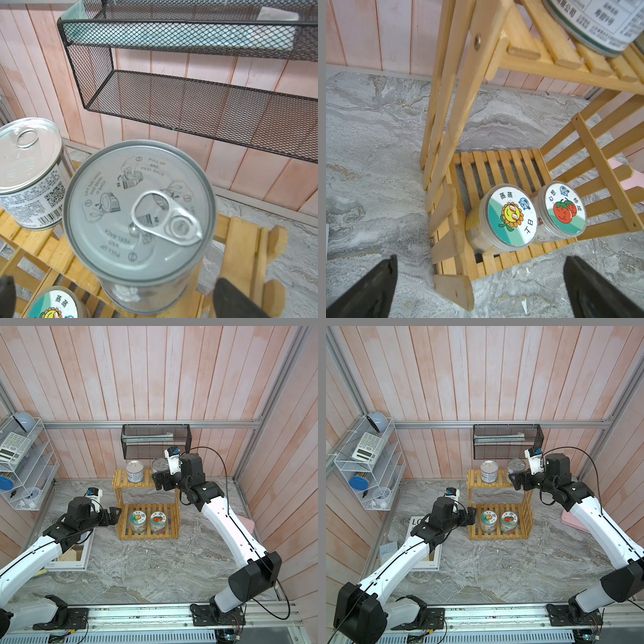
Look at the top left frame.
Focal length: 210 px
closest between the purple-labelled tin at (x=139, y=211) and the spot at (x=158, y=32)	purple-labelled tin at (x=139, y=211)
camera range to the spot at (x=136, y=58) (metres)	0.405
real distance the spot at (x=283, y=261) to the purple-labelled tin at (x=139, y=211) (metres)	0.453
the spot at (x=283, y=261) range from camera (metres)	0.459
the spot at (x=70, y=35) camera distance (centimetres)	24.8
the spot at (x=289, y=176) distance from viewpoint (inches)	19.0
